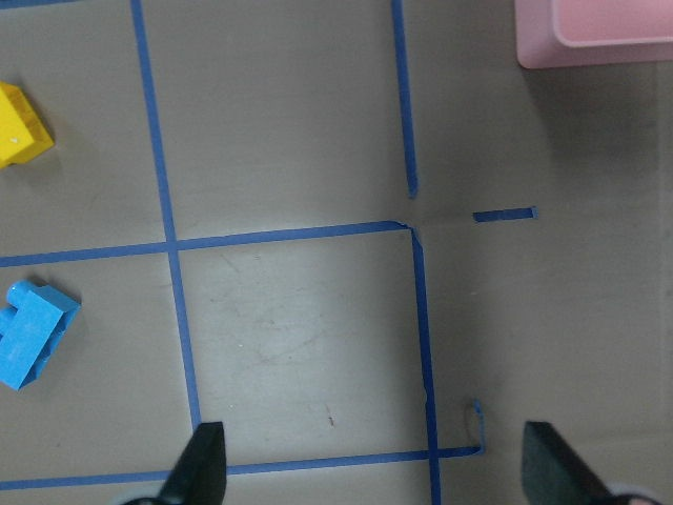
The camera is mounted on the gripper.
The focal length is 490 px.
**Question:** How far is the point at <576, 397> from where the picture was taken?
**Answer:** Roughly 49.3 centimeters.

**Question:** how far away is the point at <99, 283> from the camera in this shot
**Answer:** That's 48.3 centimeters.

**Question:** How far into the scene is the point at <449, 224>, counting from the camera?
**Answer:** That's 47.3 centimeters.

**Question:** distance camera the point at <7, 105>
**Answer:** Depth: 43.3 centimeters.

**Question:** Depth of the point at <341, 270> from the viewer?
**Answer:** It's 47.9 centimeters away.

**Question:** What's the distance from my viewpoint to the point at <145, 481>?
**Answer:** Somewhere near 50.9 centimeters.

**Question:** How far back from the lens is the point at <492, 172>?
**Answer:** Roughly 46.6 centimeters from the viewpoint.

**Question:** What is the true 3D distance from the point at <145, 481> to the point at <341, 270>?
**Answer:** Somewhere around 30.2 centimeters.

